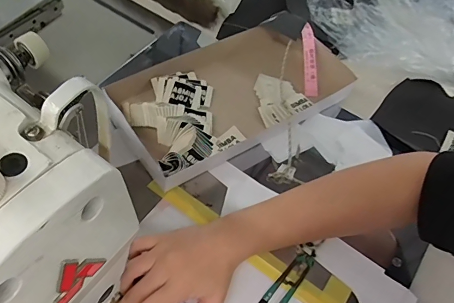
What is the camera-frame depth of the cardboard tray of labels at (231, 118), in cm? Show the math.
Edges: (129, 147), (323, 45)
Real size parallel to the image plane ≈ 29.9 cm
Size in pixels = √((323 − 129)² + (147 − 45)²) = 219 px
Focal length ≈ 390 px
Depth = focal length × real size ÷ size in pixels = 390 × 29.9 ÷ 219 = 53.2 cm
